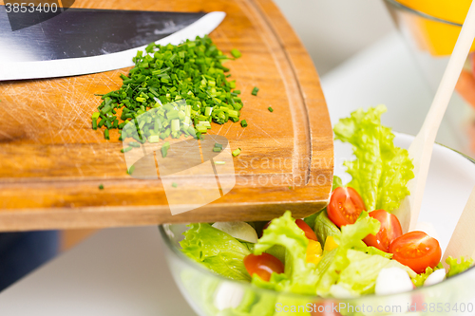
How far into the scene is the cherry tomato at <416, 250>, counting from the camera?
0.323m

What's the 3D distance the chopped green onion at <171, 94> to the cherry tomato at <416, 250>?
0.168m

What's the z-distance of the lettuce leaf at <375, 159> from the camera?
0.379m

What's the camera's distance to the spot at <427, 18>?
0.417m

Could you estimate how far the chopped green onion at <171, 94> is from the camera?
0.366m

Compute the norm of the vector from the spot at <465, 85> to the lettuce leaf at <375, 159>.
0.109m

